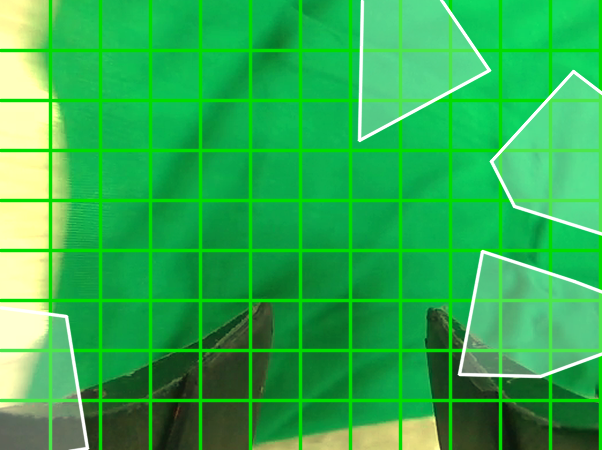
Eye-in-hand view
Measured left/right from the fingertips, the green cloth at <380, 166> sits 1.2 cm to the right.
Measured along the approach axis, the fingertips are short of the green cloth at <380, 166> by 10.3 cm.
